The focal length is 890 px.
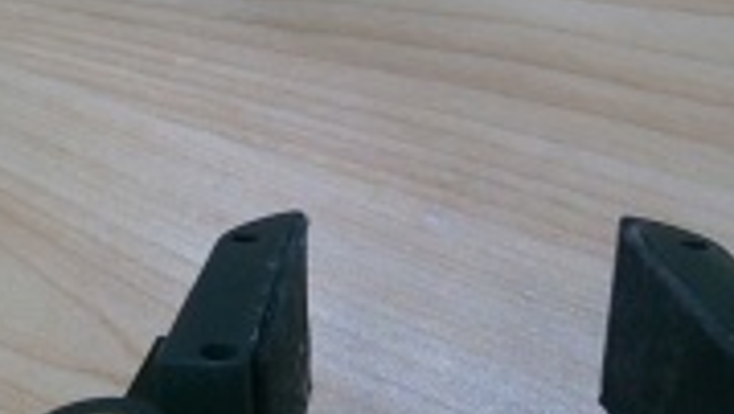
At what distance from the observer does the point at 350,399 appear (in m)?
0.134

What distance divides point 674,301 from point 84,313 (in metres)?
0.101

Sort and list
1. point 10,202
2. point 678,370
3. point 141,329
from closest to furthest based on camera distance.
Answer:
point 678,370 → point 141,329 → point 10,202

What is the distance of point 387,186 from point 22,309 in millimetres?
66

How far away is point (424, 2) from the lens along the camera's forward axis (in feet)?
0.632

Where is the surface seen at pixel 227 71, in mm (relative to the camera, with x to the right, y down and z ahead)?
(-28, -27, 184)

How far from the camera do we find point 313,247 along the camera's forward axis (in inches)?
6.05

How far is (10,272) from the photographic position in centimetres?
15.6

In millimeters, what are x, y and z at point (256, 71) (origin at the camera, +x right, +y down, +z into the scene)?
(-22, -27, 184)

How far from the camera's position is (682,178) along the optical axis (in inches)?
6.13

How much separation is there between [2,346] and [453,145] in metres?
0.085

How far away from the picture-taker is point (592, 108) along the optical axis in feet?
0.552

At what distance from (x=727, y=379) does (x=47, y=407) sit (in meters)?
0.105

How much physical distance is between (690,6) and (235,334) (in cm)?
14.2

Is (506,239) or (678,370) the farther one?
(506,239)

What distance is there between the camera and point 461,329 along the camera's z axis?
14.0 centimetres

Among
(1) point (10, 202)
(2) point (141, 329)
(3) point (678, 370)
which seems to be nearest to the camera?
(3) point (678, 370)

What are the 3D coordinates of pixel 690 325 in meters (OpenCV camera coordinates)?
(0.029, 0.011, 0.080)

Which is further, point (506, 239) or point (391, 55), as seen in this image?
point (391, 55)

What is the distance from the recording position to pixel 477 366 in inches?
5.35

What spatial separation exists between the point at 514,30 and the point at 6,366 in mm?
115

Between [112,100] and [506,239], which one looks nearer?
[506,239]

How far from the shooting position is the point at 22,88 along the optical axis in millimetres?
187
